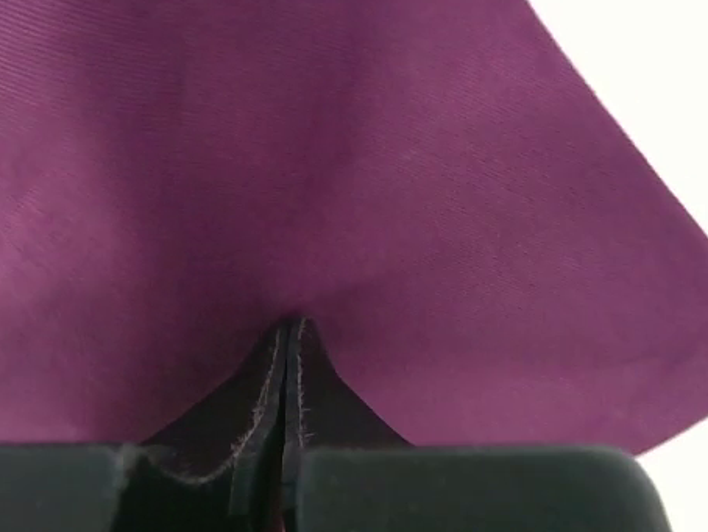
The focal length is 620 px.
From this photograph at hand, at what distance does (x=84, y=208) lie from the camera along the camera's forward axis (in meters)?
0.117

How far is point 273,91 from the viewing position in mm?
118

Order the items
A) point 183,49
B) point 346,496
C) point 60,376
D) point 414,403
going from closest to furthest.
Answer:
point 346,496, point 183,49, point 60,376, point 414,403

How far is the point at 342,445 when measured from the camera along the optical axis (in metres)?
0.077

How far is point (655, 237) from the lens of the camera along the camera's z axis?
0.139 meters

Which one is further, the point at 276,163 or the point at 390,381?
the point at 390,381

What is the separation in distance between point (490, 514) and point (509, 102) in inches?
4.28

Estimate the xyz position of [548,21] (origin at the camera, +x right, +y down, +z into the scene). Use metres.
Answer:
(0.039, -0.049, 0.124)

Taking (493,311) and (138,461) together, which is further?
(493,311)

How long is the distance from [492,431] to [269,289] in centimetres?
6.8

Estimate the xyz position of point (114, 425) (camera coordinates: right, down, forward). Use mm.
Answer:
(-55, 37, 138)

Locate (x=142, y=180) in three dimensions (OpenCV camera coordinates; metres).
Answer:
(-0.041, -0.017, 0.118)

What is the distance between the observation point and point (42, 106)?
0.356 feet

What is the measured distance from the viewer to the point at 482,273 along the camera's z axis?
13.9 cm

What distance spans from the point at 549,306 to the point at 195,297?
0.080m

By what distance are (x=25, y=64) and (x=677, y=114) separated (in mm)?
127

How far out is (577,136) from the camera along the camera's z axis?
0.131m

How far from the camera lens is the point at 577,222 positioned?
137 mm

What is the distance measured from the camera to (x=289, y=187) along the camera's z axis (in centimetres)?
12.6

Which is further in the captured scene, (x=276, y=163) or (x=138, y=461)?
(x=276, y=163)

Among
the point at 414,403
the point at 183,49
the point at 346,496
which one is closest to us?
the point at 346,496

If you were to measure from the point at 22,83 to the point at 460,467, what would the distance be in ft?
0.351
